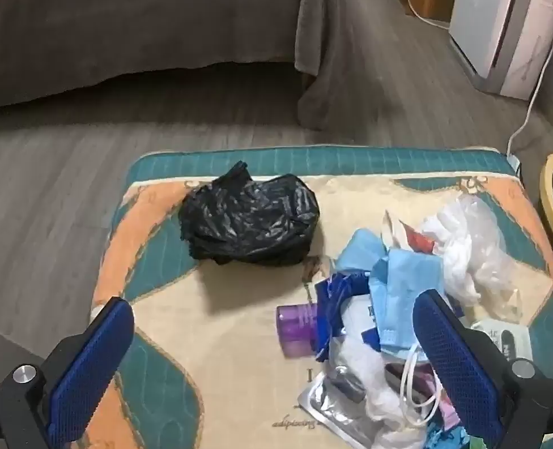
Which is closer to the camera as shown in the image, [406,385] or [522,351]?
[406,385]

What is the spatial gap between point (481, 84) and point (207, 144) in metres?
0.901

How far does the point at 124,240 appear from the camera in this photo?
0.359 metres

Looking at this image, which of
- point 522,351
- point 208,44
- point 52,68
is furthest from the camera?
point 52,68

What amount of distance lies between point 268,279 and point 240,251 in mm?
53

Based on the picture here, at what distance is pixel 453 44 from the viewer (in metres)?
1.109

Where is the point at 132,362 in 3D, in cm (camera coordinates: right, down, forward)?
(-13.1, 12.9, 28.4)

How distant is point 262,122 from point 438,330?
0.809 meters

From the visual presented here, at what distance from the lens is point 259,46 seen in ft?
2.325

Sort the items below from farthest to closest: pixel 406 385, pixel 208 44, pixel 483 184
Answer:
pixel 208 44, pixel 483 184, pixel 406 385

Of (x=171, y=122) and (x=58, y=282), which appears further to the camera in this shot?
(x=171, y=122)

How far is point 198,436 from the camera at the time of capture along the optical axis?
0.249 meters

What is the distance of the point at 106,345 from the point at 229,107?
2.862 ft

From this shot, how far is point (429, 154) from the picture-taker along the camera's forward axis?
1.361 ft

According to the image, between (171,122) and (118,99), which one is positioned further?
(118,99)

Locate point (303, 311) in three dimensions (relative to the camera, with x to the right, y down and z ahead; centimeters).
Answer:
(2.3, 7.3, 28.8)

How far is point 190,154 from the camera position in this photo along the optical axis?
0.427 m

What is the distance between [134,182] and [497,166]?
0.484 meters

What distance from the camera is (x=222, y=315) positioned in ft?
1.041

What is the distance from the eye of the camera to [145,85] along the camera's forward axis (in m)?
0.969

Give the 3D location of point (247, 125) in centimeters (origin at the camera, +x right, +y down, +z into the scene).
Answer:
(-7.1, -24.5, 83.8)

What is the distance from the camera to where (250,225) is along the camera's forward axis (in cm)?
33.7

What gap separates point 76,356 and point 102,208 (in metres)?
0.707
